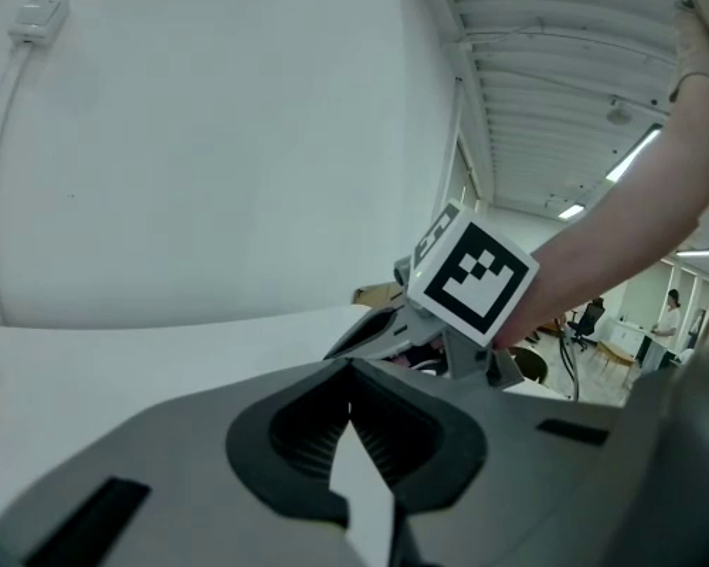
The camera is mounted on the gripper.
How far into the scene is the surface at (243, 275), counting from the camera?
The depth at the surface at (243, 275) is 19 in.

Is the surface at (465, 304) set back farther from the camera than the surface at (196, 204)?
nope

Is the surface at (379, 170) or is the surface at (203, 326) the farther one from the camera?
Between the surface at (379, 170) and the surface at (203, 326), the one lying at greater depth is the surface at (379, 170).

Does the gap between the lens and the surface at (342, 236) exceed 50 in?
nope

What's the range from the camera to the surface at (332, 335)?
Along the camera's viewing axis, the surface at (332, 335) is 18 in out.

